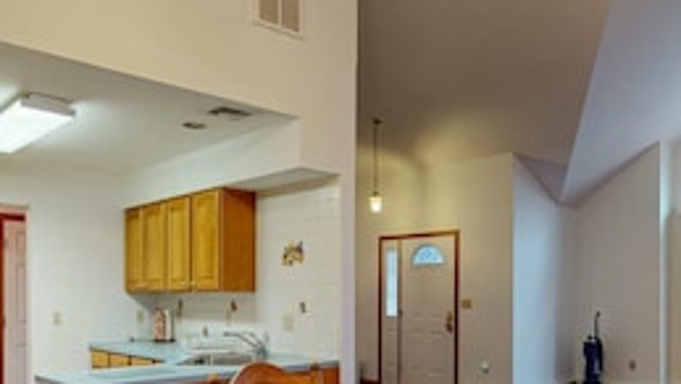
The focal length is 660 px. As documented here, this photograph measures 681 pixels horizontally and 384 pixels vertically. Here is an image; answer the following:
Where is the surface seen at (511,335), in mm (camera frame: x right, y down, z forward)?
(1864, 1568, 6925)

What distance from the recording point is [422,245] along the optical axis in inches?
319

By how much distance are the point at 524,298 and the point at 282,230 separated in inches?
148

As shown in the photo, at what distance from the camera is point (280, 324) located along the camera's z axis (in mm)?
4315

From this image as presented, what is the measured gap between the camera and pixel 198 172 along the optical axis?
472 centimetres

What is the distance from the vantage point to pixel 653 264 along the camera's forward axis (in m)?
7.25

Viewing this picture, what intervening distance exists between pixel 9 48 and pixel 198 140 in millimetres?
1673

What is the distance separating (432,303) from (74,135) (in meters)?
4.81

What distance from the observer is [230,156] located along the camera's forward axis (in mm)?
4393

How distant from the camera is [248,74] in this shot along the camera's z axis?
11.7ft

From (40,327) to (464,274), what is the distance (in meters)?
4.47

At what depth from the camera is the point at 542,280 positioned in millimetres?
7440

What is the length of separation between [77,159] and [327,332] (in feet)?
8.15

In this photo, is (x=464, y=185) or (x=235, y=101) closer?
(x=235, y=101)

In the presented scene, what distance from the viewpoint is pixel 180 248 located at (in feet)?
15.7

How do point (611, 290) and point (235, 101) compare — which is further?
point (611, 290)

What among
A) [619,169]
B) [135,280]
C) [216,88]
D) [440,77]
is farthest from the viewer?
[619,169]

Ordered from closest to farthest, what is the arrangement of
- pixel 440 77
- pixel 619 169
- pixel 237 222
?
pixel 237 222
pixel 440 77
pixel 619 169

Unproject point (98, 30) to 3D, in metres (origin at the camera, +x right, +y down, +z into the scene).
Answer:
(-1.03, -0.67, 3.02)

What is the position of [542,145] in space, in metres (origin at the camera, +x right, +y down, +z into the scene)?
(2.09, -0.44, 6.84)

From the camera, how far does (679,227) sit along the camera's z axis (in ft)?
24.0

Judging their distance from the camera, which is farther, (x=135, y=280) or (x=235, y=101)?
(x=135, y=280)

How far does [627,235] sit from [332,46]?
5.06m
